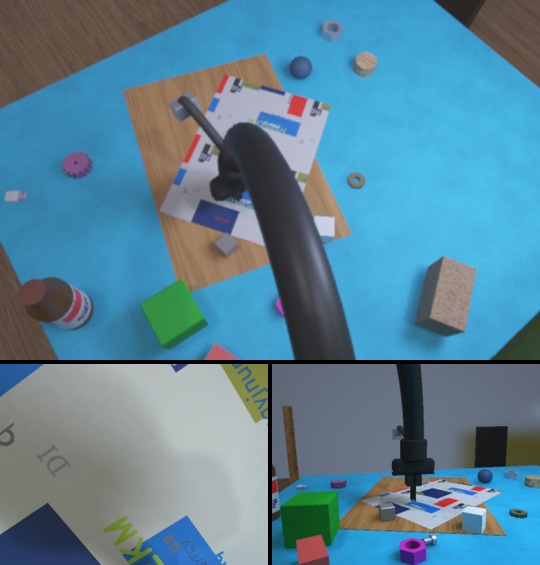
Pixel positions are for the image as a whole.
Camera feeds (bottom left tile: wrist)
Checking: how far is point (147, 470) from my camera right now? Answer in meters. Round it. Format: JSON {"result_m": 0.14}
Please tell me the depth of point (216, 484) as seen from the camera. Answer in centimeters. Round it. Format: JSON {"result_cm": 15}
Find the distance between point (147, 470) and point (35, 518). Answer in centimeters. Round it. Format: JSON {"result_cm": 5}
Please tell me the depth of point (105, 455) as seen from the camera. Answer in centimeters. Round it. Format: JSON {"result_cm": 14}
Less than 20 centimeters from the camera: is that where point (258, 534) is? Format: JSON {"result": true}
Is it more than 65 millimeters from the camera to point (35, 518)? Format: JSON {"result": true}
